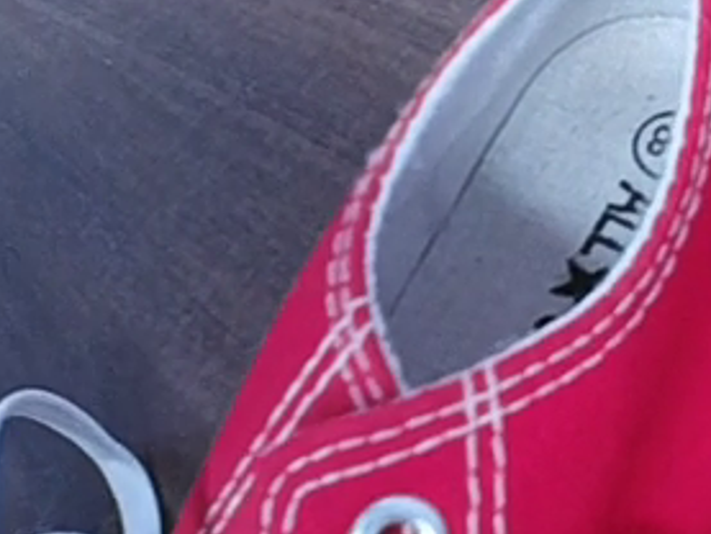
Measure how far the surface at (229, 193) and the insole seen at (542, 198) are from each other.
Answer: 0.096 m
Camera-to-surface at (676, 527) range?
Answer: 0.097 m
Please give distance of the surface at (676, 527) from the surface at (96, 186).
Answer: 0.160 m
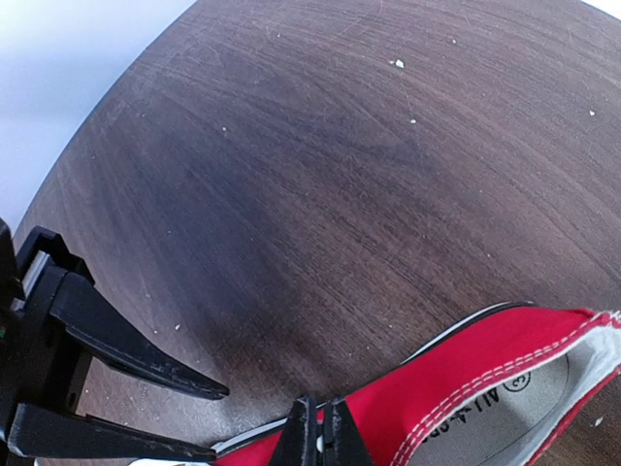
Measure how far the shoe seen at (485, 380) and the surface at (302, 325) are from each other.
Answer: 0.106 m
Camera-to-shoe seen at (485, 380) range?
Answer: 0.083 m
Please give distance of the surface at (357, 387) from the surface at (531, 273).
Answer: 0.105 m
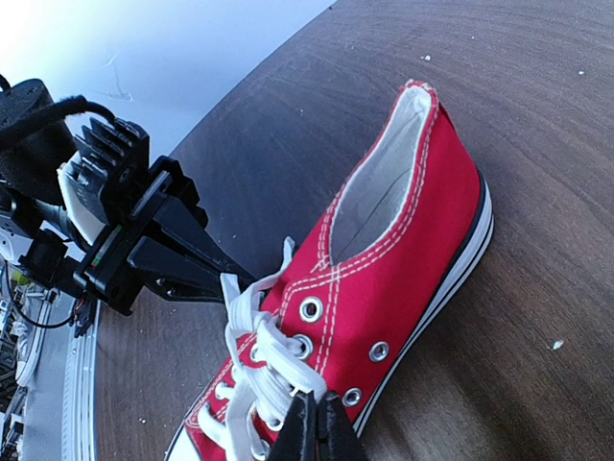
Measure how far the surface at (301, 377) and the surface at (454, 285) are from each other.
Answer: 0.082 m
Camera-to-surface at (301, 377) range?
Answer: 0.095 m
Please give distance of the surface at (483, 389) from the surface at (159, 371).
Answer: 0.258 m
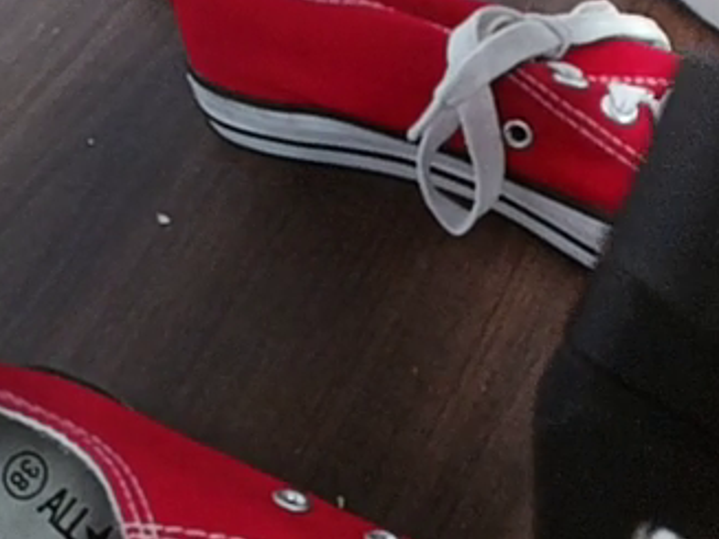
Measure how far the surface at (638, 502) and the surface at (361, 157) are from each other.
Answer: 0.182 m
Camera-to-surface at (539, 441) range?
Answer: 0.070 m
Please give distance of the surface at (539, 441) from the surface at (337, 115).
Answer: 0.166 m
